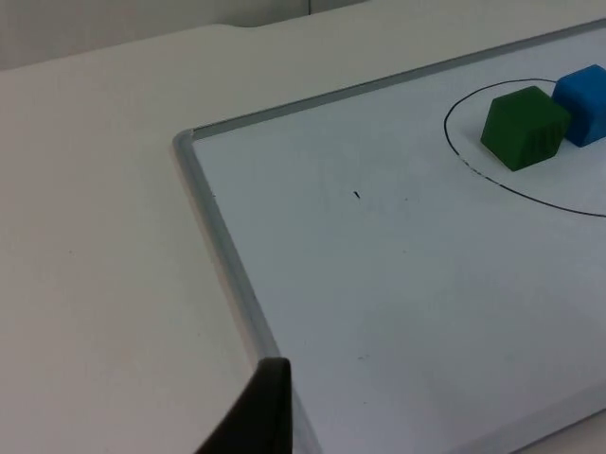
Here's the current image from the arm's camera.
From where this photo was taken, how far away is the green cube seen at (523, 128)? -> about 50.5 centimetres
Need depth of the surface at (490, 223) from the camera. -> about 49.9 centimetres
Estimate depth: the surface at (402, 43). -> about 68.5 centimetres
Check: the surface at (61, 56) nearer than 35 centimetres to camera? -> no
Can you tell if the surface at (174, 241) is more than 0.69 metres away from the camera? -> no
